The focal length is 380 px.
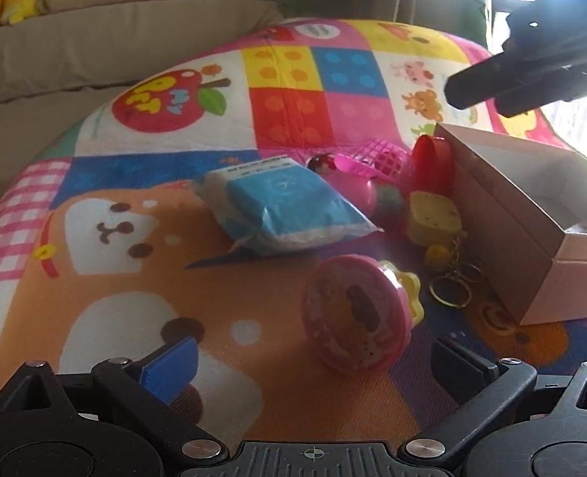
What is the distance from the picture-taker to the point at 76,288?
0.197 m

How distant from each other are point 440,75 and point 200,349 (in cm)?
55.4

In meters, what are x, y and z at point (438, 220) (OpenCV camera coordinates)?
(0.101, -0.013, 0.252)

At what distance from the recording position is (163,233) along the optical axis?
255 millimetres

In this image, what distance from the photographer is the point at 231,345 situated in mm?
181

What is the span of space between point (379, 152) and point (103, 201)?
0.228 meters

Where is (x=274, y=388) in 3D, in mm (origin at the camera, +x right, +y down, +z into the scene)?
(-9, 67, 162)

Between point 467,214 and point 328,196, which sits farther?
point 467,214

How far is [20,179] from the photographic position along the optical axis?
29.9 cm

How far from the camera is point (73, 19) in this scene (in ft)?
2.950

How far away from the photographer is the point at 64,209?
10.50 inches

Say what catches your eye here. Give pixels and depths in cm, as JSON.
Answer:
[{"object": "blue wipes packet", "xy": [286, 207], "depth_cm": 21.7}, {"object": "round pink toy", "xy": [356, 318], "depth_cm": 15.9}, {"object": "yellow cheese-shaped toy", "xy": [430, 217], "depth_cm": 25.4}, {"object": "colourful play mat", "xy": [117, 266], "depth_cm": 21.9}]

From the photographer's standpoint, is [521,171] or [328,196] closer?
[328,196]

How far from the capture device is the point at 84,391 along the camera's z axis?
0.085 meters

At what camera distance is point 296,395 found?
0.159 m

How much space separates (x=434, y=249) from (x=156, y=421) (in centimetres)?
21.0

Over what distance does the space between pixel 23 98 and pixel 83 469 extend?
1314 millimetres

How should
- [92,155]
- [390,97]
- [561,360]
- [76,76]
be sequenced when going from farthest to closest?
[76,76], [390,97], [92,155], [561,360]
